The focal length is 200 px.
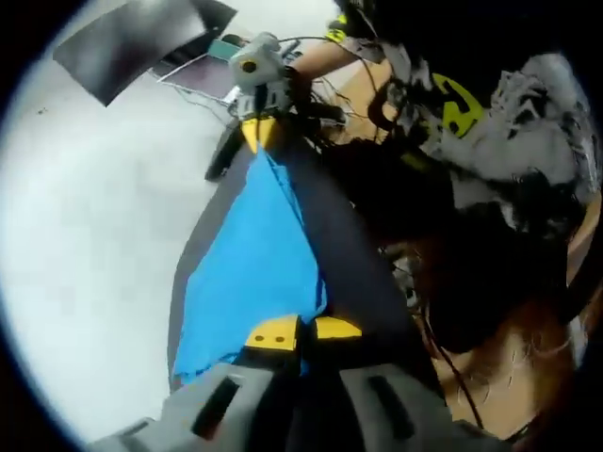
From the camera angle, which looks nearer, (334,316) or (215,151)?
(334,316)

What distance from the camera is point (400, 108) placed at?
262 millimetres

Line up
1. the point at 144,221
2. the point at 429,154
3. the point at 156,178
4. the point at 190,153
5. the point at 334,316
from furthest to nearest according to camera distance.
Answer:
1. the point at 190,153
2. the point at 156,178
3. the point at 144,221
4. the point at 429,154
5. the point at 334,316

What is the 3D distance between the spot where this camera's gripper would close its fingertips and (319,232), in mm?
59

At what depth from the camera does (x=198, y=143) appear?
4.608ft

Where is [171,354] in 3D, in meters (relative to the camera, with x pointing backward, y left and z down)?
(-0.390, 0.386, 0.374)

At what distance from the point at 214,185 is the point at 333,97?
1.513 meters

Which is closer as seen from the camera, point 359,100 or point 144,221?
point 144,221

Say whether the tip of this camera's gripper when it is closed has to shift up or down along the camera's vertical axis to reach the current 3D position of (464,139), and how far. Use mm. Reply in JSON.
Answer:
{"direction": "up", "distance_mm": 147}

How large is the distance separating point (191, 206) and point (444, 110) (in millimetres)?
1130

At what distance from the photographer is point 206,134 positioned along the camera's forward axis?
5.268ft

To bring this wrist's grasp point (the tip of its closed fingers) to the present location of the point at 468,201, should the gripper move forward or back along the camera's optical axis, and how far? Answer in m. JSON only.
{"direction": "forward", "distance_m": 0.077}

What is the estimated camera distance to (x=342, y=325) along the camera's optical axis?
91mm

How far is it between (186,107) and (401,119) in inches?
90.27

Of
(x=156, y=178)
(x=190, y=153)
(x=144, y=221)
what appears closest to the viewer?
(x=144, y=221)

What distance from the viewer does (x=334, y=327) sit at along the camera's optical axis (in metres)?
0.090

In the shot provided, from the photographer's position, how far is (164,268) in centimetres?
64.0

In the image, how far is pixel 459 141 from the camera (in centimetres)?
16.5

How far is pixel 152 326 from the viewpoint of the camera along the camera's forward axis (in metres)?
0.459

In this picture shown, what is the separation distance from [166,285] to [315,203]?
73.1cm

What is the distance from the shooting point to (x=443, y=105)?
6.28 inches

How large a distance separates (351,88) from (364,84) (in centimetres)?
17.0

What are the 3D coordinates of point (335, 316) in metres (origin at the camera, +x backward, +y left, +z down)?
(-0.113, -0.019, 0.056)

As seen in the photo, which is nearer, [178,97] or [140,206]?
[140,206]

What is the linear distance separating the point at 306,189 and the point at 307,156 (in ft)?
0.198

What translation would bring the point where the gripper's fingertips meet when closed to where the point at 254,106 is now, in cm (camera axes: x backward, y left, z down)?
(-12.6, 7.2, -22.7)

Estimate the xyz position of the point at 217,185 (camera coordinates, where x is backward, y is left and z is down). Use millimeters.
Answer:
(-1267, 608, -276)
